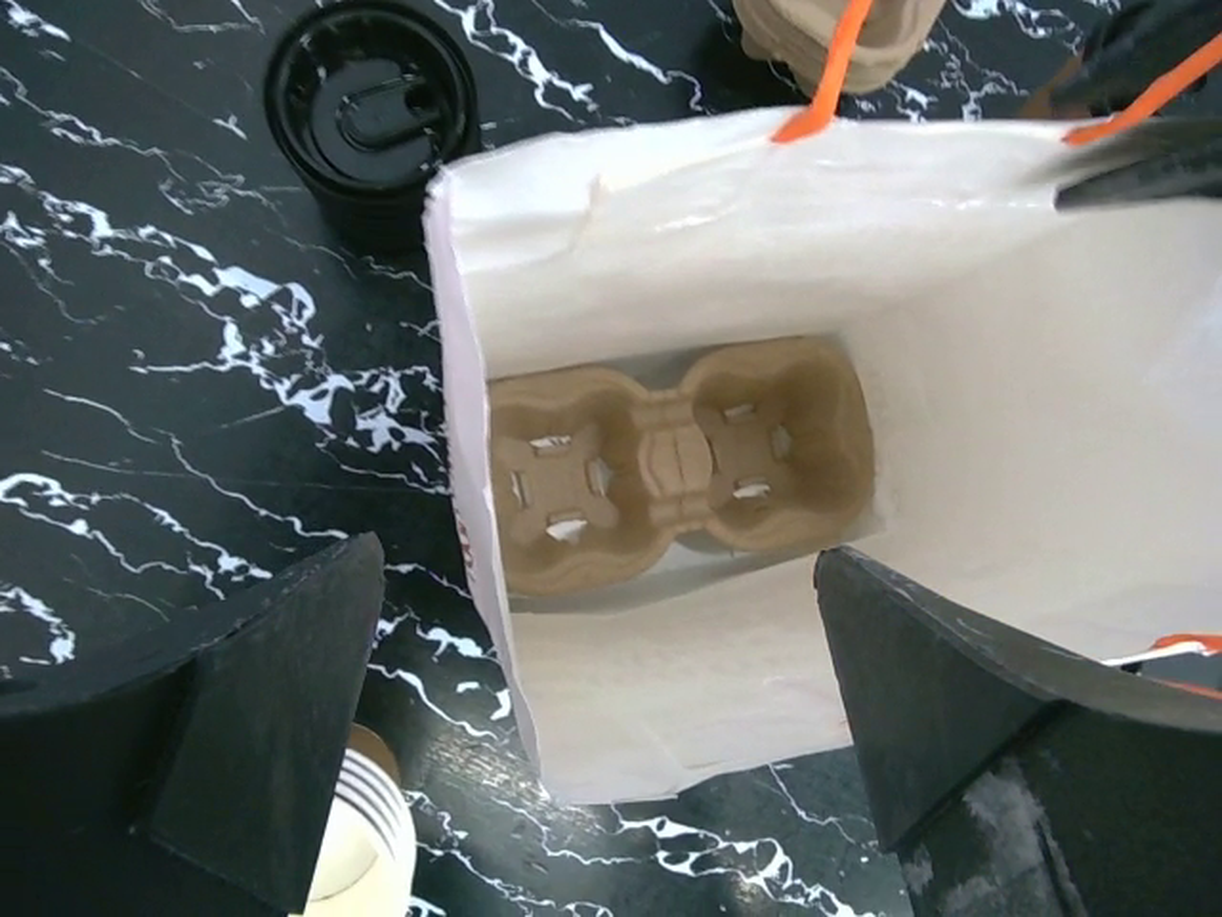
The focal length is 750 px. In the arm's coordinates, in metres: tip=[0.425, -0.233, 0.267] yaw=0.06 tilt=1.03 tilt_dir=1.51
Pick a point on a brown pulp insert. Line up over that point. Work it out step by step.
Brown pulp insert: pixel (753, 453)
Where the gripper would land: (523, 570)
Offset right in the image ≈ 0.127 m
Offset up in the image ≈ 0.066 m
Image right, in the arm's axes = (cos(yaw), sin(yaw)) = (cos(0.06), sin(0.06)) = (0.998, 0.060)
Image up, in the arm's axes = (-sin(yaw), cos(yaw)) = (-0.060, 0.998)
Move = offset right * image right + offset up * image up = 0.127 * (0.998, 0.060) + 0.066 * (-0.060, 0.998) = (0.123, 0.073) m
Target = tip + move = (0.425, -0.233) + (0.123, 0.073) = (0.548, -0.160) m
Length of the move = sqrt(0.123^2 + 0.073^2) = 0.143 m
Already lined up (within 0.02 m)? 0.143 >= 0.02, so no
